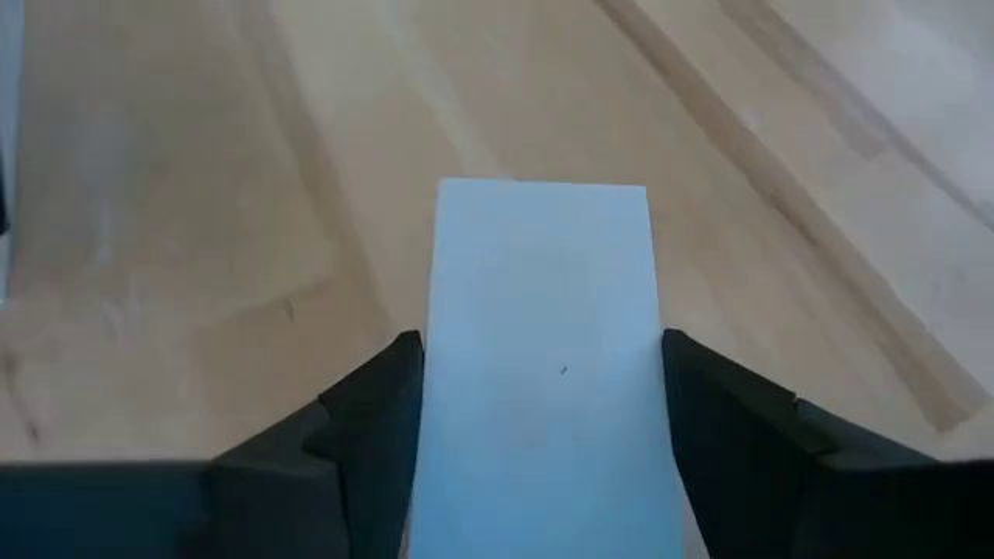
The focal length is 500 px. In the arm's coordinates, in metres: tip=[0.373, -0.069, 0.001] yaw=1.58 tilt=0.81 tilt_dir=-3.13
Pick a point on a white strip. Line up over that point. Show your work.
White strip: at (547, 475)
Going straight down, the gripper lands at: (534, 392)
Gap right in the image ~ 0.003 m
Gap up in the image ~ -0.020 m
Image right, in the arm's axes = (cos(yaw), sin(yaw)) = (cos(1.58), sin(1.58)) = (-0.009, 1.000)
Image up, in the arm's axes = (-sin(yaw), cos(yaw)) = (-1.000, -0.009)
Move = gap right * image right + gap up * image up = 0.003 * (-0.009, 1.000) + (-0.020) * (-1.000, -0.009) = (0.020, 0.003) m
Target = tip + move = (0.373, -0.069) + (0.020, 0.003) = (0.393, -0.066) m
Distance to move = sqrt(0.020**2 + 0.003**2) = 0.02022 m
Lined up to begin with (within 0.02 m)? 0.02022 >= 0.02, so no
